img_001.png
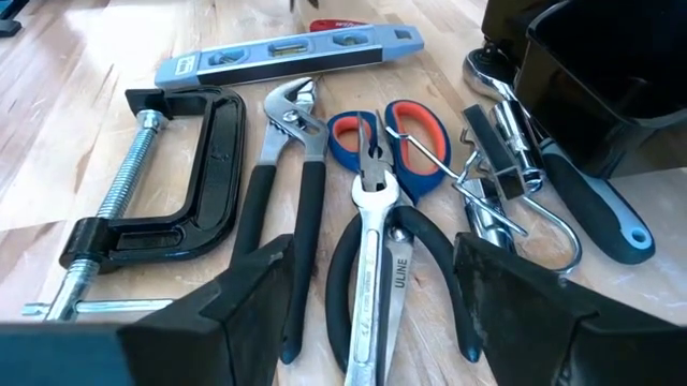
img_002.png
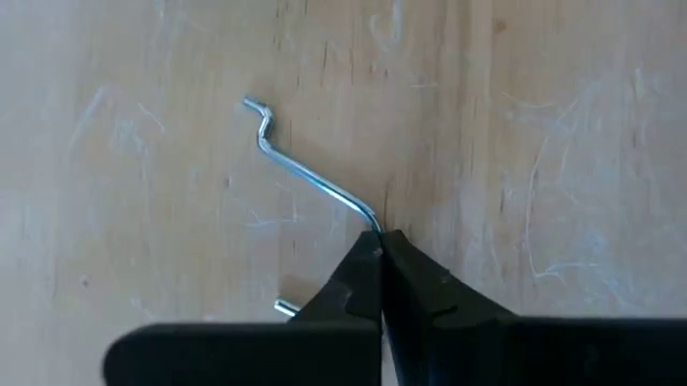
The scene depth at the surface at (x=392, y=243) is 9.2 centimetres.
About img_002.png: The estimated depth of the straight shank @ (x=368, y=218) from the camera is 9.2 centimetres.
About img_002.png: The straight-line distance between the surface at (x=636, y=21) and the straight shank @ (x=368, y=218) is 9.2 centimetres.
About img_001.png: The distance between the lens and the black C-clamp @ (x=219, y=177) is 21.3 centimetres.
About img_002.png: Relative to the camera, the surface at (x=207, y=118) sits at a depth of 9.0 centimetres.
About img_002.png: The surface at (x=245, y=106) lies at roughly 9.1 centimetres from the camera.
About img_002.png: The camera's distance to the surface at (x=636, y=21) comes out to 9.5 centimetres.
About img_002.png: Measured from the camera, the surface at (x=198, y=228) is 9.0 centimetres away.
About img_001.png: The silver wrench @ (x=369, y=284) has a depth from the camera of 15.7 centimetres.
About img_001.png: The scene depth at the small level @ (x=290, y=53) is 29.1 centimetres.
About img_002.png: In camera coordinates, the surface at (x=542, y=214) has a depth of 9.4 centimetres.
